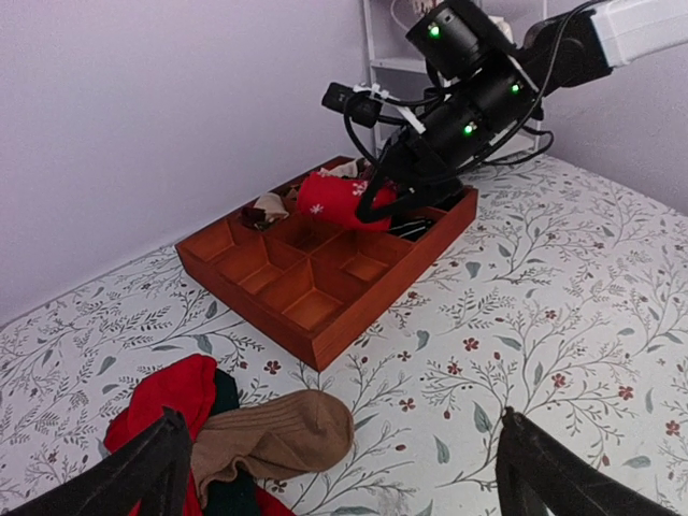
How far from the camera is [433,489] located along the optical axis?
0.755 ft

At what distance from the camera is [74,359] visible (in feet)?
1.206

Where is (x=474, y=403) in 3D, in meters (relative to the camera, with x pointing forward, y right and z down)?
(0.286, 0.117, 0.131)

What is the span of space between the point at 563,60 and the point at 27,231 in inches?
28.25

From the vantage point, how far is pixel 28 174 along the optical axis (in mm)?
405

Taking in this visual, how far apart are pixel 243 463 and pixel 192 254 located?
0.932ft

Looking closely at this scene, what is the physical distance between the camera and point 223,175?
60.2 cm

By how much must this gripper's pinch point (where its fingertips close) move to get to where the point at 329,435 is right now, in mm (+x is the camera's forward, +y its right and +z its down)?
(168, -9, 91)

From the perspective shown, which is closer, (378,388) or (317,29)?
(378,388)

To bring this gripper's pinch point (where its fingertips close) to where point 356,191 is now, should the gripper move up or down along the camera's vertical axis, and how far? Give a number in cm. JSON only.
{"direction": "up", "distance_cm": 11.1}

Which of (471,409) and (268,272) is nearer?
(471,409)

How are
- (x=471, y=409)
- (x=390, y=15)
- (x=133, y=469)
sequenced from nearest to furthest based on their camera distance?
1. (x=133, y=469)
2. (x=471, y=409)
3. (x=390, y=15)

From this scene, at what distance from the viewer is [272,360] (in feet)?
1.157

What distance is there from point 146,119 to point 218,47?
0.523 ft

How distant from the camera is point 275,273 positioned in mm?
460

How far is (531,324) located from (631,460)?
0.178 metres

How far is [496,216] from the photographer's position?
52.4cm

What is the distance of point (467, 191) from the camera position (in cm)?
50.0

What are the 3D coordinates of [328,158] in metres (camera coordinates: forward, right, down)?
(0.708, -0.024, -0.186)

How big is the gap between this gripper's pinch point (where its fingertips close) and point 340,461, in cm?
20.2

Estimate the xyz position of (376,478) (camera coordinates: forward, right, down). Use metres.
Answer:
(0.244, 0.028, 0.173)

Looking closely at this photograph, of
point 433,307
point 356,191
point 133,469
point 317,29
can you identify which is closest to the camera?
point 133,469

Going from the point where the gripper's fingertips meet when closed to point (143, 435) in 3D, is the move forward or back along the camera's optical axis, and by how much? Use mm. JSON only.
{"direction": "back", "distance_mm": 18}

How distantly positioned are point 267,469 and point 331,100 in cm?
31.7

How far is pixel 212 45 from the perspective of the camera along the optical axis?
0.488m

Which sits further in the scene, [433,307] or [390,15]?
[390,15]

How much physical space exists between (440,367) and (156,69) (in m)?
0.551
